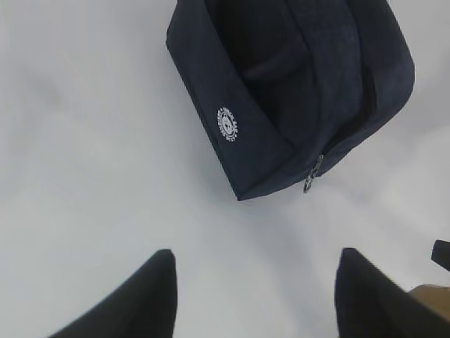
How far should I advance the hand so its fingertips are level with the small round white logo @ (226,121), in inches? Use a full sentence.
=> In the pointing direction, the distance still to close between the jaws and the small round white logo @ (226,121) is 10.3 in.
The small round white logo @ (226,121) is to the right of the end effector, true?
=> No
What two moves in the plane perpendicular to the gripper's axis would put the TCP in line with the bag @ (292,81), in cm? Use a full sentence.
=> The alignment correction needed for the bag @ (292,81) in the gripper's own frame is 2.8 cm to the right and 3.5 cm up.
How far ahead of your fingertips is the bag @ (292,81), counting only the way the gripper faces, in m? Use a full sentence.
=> Moving straight along its axis, the tool tip reaches the level of the bag @ (292,81) after 0.193 m.
